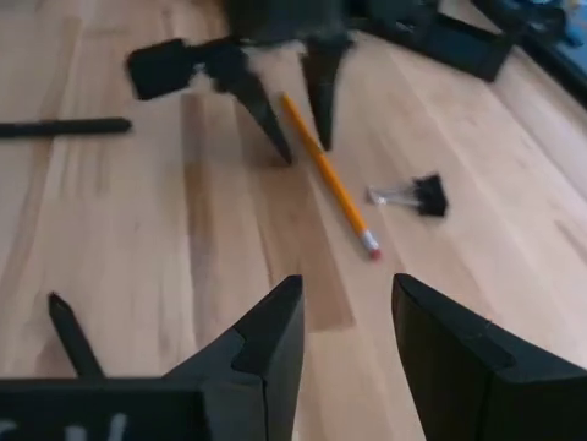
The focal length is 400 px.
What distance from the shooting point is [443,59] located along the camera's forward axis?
42.2 centimetres

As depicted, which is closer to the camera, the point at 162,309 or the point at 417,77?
the point at 162,309

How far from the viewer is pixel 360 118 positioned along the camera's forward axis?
345 mm

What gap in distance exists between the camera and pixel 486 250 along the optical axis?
263 millimetres

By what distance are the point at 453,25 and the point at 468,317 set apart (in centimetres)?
49.8

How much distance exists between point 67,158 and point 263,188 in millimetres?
136

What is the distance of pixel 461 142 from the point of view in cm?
33.8

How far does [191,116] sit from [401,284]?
27.0cm

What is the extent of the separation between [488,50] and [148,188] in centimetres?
39.1

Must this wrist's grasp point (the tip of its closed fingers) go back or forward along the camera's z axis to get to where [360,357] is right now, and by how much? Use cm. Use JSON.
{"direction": "forward", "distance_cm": 10.1}

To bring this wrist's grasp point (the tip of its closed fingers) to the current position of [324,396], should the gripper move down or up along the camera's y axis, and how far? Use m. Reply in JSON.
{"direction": "down", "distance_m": 0.068}

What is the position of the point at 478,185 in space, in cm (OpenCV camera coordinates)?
(14.6, -2.7, 30.4)

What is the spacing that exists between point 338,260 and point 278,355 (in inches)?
7.24

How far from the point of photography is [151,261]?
9.28 inches

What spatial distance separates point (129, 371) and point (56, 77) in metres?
0.265

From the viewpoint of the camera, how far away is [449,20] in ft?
1.555

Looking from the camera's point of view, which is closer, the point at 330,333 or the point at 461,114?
the point at 330,333

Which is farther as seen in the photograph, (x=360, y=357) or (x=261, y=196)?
(x=261, y=196)

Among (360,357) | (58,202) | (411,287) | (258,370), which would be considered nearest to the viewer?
(258,370)

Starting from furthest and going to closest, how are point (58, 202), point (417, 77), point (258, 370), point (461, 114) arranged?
1. point (417, 77)
2. point (461, 114)
3. point (58, 202)
4. point (258, 370)

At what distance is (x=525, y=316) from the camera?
23.3 centimetres

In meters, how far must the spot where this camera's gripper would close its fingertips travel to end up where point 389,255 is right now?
0.152

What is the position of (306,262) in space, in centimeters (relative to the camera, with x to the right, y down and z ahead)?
(0.8, 2.6, 24.5)

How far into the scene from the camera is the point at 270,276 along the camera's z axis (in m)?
0.236

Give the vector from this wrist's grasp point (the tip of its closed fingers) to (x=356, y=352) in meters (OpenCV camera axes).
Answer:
(0.017, 0.052, 0.102)

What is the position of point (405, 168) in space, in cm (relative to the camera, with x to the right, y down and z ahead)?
(8.8, -4.1, 30.8)

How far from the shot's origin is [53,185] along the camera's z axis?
265 millimetres
